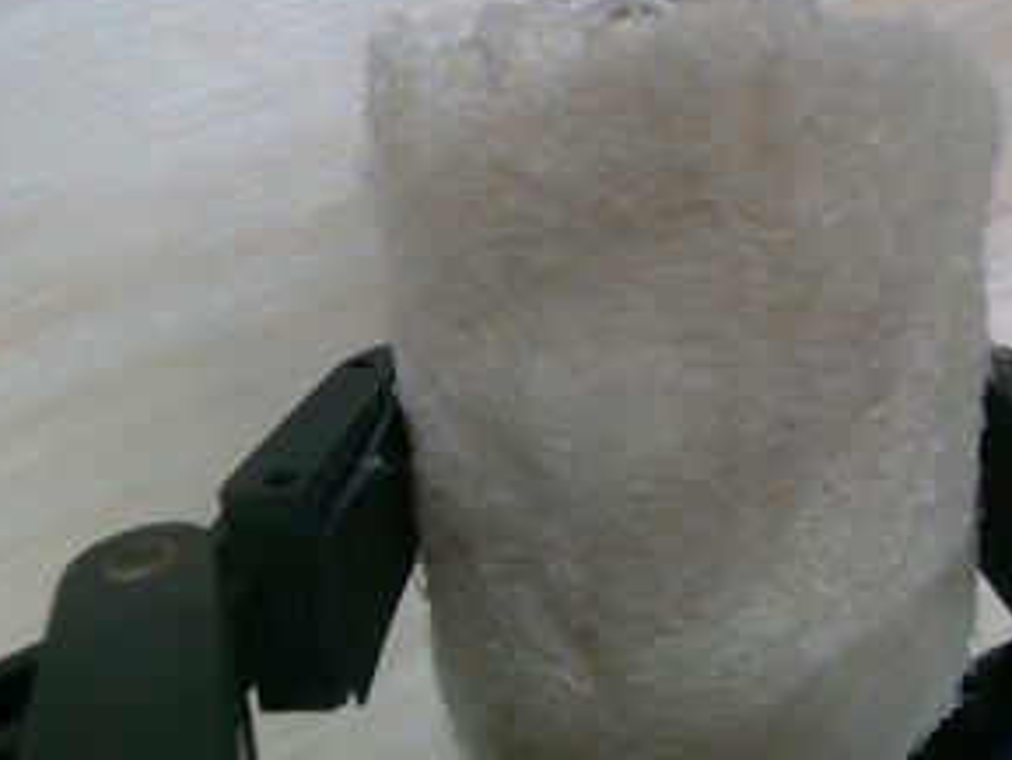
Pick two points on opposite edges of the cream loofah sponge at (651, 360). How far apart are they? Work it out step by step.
Real size ≈ 5.7 cm
Edges: (397, 357), (985, 365)
Size in the image = sqrt((985 - 397)^2 + (365 - 357)^2) = 588 px
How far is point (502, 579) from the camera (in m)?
0.073
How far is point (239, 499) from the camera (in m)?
0.065
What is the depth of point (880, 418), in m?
0.069
